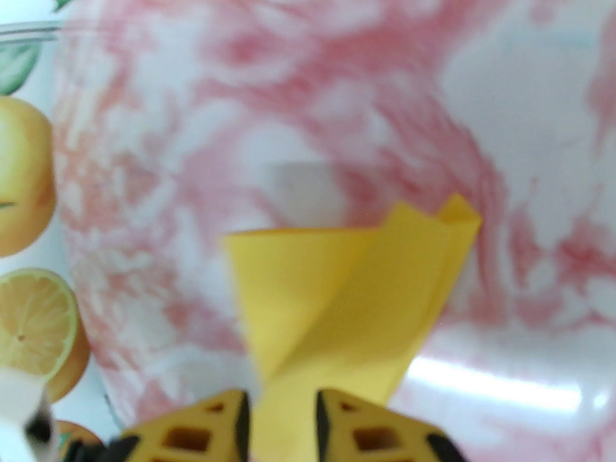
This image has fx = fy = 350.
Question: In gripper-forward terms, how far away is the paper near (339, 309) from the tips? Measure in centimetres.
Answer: About 3.7 centimetres along the axis.

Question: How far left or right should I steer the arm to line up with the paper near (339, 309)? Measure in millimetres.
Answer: From here, 17 millimetres to the right.

